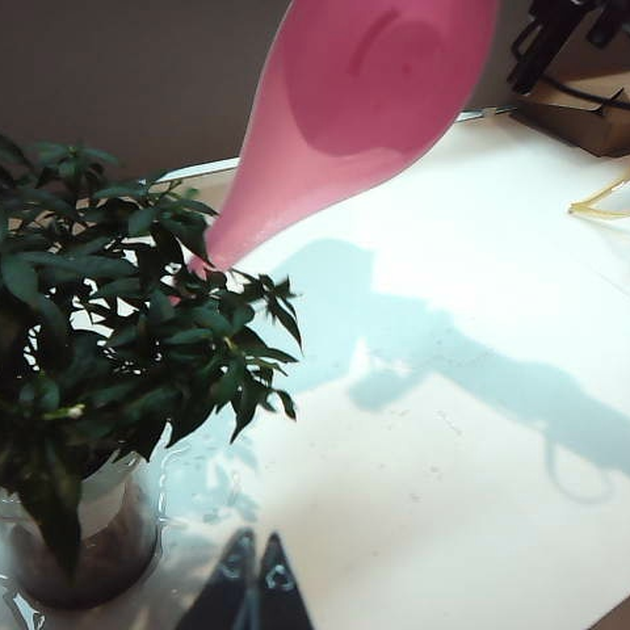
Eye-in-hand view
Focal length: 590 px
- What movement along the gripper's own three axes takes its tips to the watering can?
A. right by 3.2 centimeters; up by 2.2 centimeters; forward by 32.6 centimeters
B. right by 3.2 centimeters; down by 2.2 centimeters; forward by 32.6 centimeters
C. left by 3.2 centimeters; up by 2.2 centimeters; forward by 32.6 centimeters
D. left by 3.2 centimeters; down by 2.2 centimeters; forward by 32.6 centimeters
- A. right by 3.2 centimeters; up by 2.2 centimeters; forward by 32.6 centimeters
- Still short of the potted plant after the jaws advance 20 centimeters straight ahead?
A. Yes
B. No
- B. No
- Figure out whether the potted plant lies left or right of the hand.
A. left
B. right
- A. left
